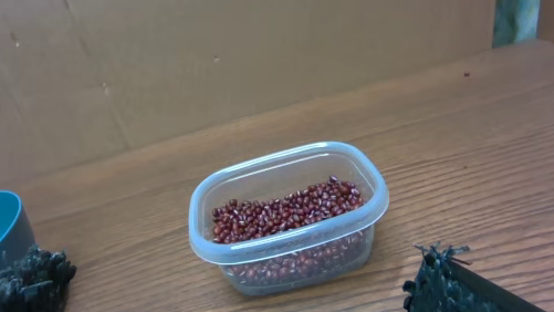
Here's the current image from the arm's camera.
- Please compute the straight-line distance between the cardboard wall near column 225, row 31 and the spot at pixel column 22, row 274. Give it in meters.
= 0.535
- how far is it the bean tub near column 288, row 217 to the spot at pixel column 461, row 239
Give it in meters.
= 0.146
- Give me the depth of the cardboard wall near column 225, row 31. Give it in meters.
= 0.557
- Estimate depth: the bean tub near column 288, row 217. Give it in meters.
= 0.327
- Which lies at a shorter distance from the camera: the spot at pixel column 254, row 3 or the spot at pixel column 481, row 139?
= spot at pixel column 481, row 139
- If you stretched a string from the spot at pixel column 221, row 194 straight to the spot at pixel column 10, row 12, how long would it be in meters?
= 0.448
